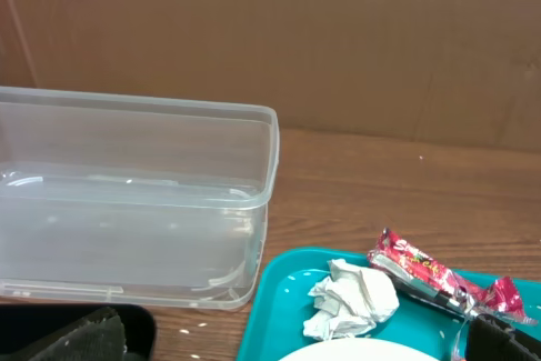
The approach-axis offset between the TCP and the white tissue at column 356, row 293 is 14.7 cm.
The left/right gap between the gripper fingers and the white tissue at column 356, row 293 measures 4.6 cm to the right.
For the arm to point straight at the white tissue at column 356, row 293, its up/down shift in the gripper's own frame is 11.4 cm down.
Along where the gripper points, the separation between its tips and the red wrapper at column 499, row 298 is 14.0 cm.
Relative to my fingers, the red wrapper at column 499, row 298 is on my right.
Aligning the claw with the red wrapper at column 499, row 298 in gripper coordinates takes 15.3 cm to the right and 11.3 cm down.
